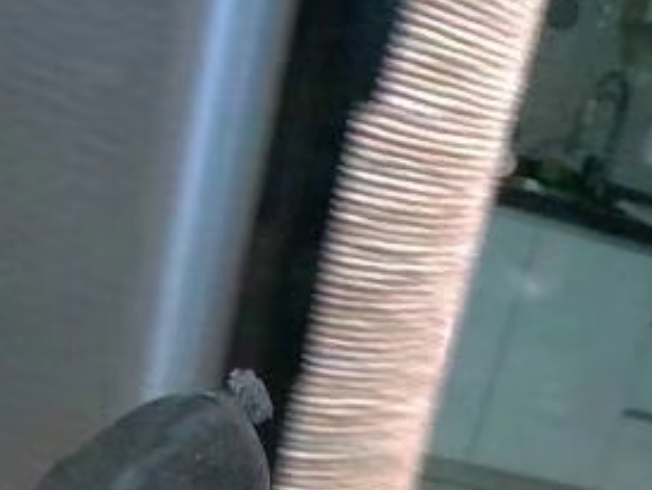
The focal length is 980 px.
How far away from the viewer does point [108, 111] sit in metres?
Approximately 0.122 meters.

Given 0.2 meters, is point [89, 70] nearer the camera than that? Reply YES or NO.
YES.

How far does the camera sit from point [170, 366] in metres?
Approximately 0.118 meters.

